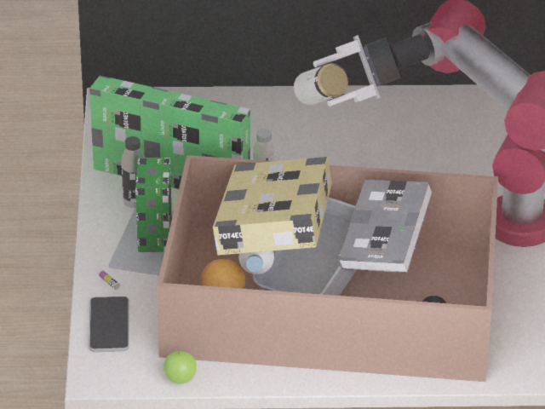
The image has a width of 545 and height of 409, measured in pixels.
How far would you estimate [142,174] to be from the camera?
14.675 feet

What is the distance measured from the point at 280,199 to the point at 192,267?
296 mm

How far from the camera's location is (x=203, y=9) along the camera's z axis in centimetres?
486.9

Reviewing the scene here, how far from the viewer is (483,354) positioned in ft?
13.78

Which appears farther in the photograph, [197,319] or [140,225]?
[140,225]

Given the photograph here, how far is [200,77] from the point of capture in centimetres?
497.1

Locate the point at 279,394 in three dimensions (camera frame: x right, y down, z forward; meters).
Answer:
(0.013, 0.342, 4.208)

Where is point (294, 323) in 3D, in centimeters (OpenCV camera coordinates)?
(3.9, 21.4, 420.1)

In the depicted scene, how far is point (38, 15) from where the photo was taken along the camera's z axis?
21.096ft

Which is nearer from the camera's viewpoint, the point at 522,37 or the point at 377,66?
the point at 377,66

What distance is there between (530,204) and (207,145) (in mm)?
646

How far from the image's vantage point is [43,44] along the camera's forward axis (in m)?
6.32

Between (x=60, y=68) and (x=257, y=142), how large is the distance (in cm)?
167.2

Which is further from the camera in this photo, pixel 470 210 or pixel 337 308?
pixel 470 210

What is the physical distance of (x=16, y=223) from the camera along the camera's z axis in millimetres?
5685

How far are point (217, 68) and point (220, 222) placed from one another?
2.623 ft

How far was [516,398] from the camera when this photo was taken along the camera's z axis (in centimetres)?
421.7
